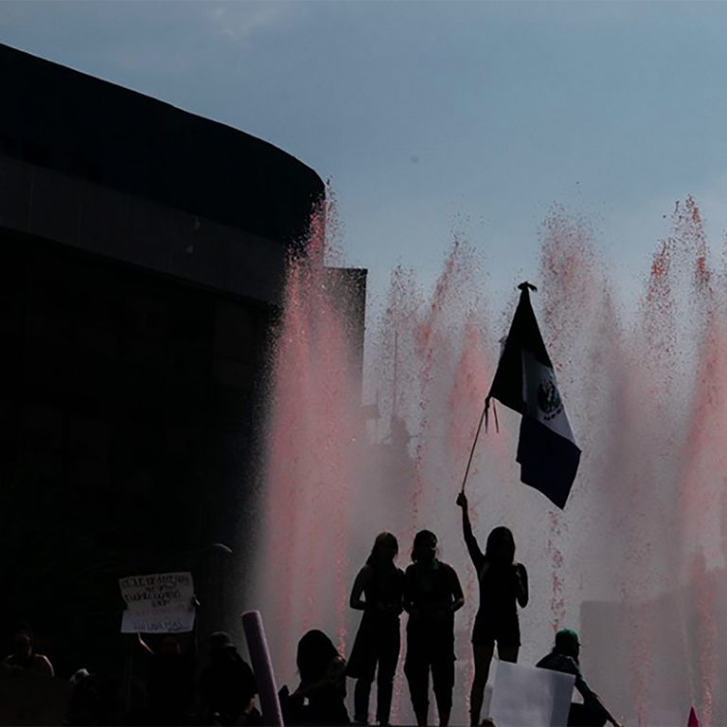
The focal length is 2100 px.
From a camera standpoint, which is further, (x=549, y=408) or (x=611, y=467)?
(x=611, y=467)

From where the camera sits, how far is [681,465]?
33500 mm

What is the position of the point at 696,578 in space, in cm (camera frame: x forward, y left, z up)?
(3253, -514, -333)

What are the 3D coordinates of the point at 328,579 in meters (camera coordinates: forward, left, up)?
(46.66, 0.79, -4.79)

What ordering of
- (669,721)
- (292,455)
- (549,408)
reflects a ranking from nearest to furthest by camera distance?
(549,408) < (669,721) < (292,455)

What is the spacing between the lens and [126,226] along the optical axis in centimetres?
4916

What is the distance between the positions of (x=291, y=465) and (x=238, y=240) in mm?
6991

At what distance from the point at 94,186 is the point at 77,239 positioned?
1.57m

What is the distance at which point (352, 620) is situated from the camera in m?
49.2

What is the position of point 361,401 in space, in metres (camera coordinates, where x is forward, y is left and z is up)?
(51.12, 0.06, -0.93)

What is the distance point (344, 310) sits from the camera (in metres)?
53.5

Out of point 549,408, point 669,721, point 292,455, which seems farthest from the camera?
point 292,455

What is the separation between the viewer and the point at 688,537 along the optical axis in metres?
32.4

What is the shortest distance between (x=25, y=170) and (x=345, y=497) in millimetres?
10558

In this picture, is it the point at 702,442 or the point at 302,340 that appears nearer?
the point at 702,442

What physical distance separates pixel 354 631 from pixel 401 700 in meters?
11.3

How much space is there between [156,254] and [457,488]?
12977mm

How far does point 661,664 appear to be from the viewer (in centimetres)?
3966

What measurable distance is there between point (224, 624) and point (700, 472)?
59.4ft

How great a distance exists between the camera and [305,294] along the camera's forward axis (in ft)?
179

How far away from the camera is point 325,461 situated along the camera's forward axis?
4794 centimetres

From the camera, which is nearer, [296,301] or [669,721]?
[669,721]

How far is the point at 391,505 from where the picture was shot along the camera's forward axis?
46.8 meters
